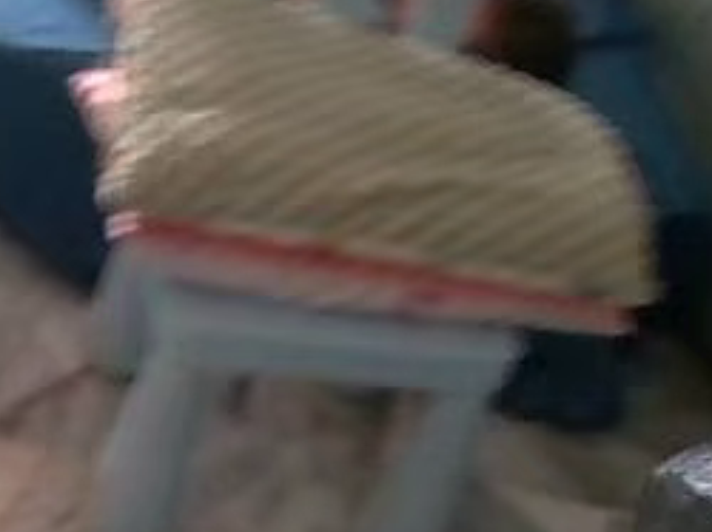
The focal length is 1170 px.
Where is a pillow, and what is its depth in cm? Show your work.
Position in the image: (326, 140)
Edge pixels: (125, 85), (640, 200)
Span in pixels = sqrt((640 - 125)^2 + (200 - 85)^2) = 528 px
Actual span: about 39.8 cm
Depth = focal length * actual span / span in pixels = 1170 * 39.8 / 528 = 88.2 cm
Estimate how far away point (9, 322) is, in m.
1.20
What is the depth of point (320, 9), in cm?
95.7
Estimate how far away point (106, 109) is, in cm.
88.5
